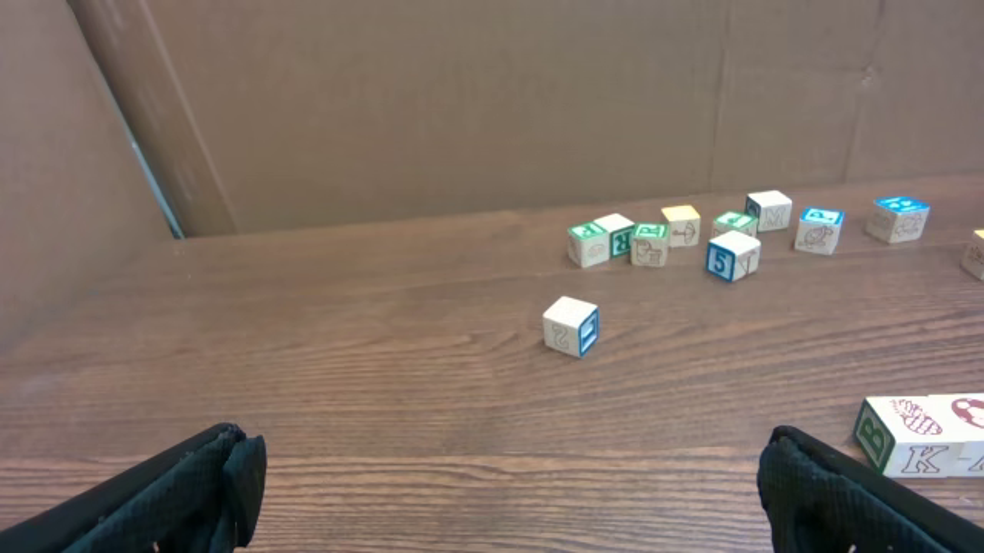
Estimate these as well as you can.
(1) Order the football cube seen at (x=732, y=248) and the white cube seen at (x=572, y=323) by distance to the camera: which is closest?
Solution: the white cube
